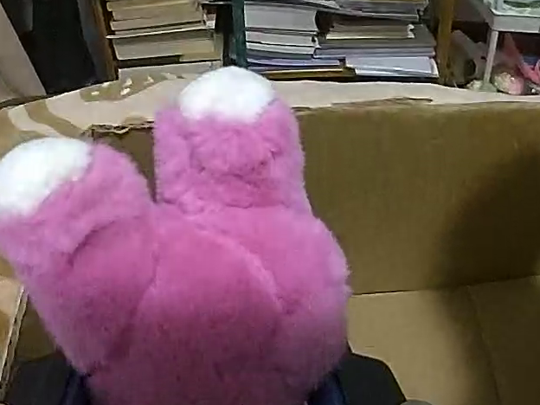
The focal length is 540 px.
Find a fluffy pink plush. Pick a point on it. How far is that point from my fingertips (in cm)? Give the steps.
Where the fingertips would meet: pixel (200, 316), depth ≈ 13.1 cm
Fluffy pink plush: pixel (184, 287), depth ≈ 8.4 cm
Forward = object depth - fingertip depth = 8.4 - 13.1 = -4.7 cm
Right of the fingertips ≈ -0.2 cm
Down from the fingertips ≈ -1.7 cm
Straight-line distance = √(forward² + right² + down²) = √((-4.7)² + (-0.2)² + (-1.7)²) = 5.0 cm
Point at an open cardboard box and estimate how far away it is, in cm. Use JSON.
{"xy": [470, 166], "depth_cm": 19.5}
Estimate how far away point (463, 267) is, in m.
0.23
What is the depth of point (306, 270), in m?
0.09
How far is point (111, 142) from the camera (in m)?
0.19
